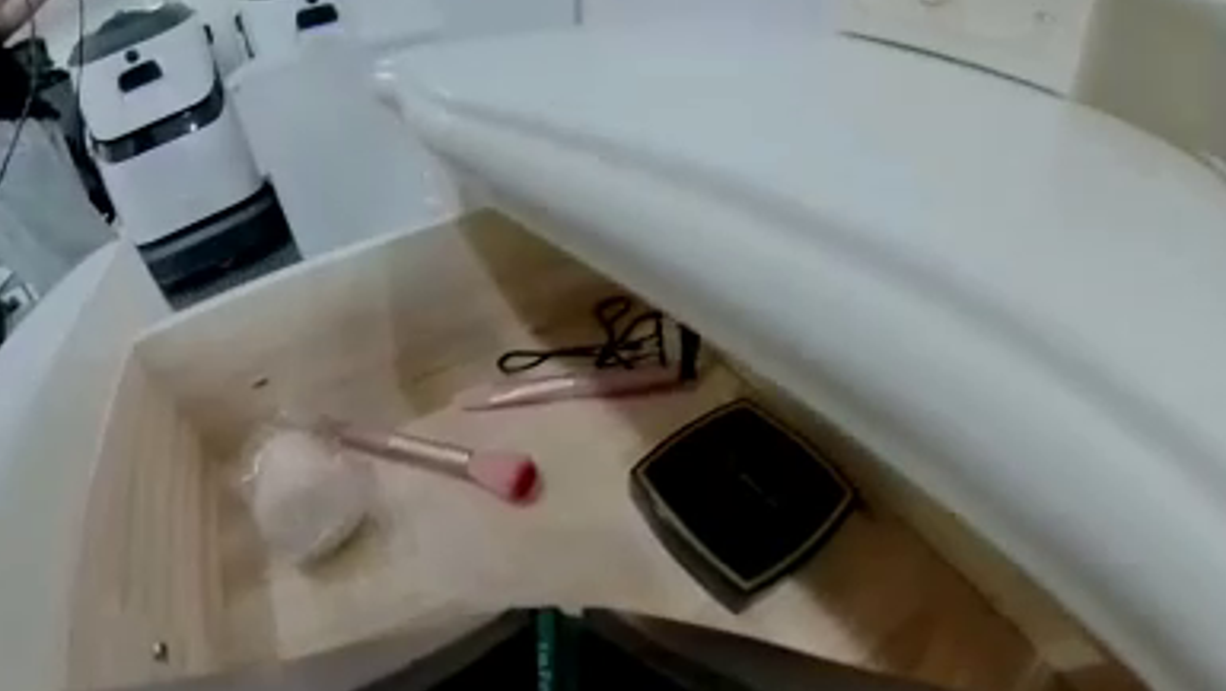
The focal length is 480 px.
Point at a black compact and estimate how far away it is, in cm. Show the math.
Location: (743, 491)
Endpoints: (676, 434), (804, 562)
Apparent size = √((804 - 676)² + (562 - 434)²) = 181 px
Real size ≈ 6.5 cm
Distance = focal length × real size / apparent size = 480 × 6.5 / 181 = 17.2 cm
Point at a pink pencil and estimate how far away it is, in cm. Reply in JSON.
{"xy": [565, 380], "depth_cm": 22.0}
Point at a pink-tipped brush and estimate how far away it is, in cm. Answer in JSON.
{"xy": [437, 460], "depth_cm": 19.5}
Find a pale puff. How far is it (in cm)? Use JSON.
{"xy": [294, 491], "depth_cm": 15.9}
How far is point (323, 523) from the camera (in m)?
0.162
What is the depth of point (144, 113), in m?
1.170
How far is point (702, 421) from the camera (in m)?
0.184
